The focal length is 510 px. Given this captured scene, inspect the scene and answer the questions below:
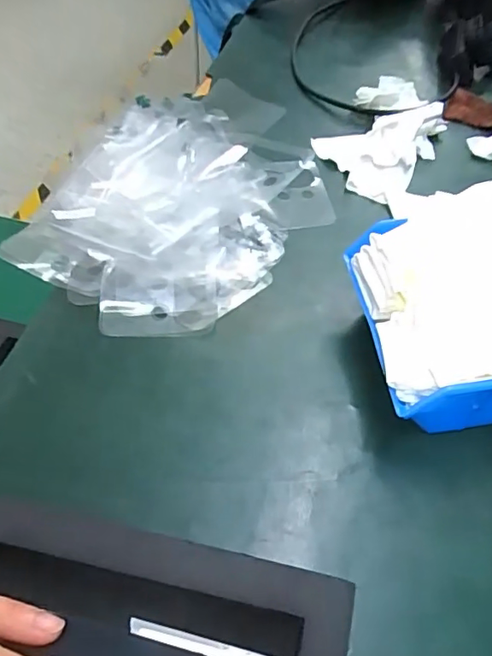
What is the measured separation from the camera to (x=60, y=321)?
342 mm

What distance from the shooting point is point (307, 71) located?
550 millimetres

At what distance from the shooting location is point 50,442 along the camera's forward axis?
297 mm

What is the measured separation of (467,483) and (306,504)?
9.4 centimetres

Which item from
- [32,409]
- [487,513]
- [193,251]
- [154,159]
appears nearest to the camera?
[487,513]

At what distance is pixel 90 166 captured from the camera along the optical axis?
0.415 meters

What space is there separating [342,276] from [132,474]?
0.192 m

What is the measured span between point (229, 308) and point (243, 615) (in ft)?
0.629

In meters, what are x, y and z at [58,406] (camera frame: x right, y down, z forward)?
(-0.109, 0.047, 0.311)

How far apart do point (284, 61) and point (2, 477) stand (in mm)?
492

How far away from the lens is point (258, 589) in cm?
21.4

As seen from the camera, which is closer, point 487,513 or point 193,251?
point 487,513

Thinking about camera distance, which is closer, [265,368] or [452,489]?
[452,489]

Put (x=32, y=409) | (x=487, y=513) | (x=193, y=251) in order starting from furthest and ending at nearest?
(x=193, y=251) > (x=32, y=409) > (x=487, y=513)

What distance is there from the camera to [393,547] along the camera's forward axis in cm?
25.4

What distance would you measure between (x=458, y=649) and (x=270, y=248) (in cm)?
27.8

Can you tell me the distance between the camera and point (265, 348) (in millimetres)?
332

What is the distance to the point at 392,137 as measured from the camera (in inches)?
17.74

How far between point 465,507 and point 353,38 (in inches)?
21.15

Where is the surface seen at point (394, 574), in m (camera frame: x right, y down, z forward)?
(0.076, 0.127, 0.246)

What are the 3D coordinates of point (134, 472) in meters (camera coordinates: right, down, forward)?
(-0.061, 0.081, 0.285)

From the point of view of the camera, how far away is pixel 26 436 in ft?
0.985

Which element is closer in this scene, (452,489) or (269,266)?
(452,489)
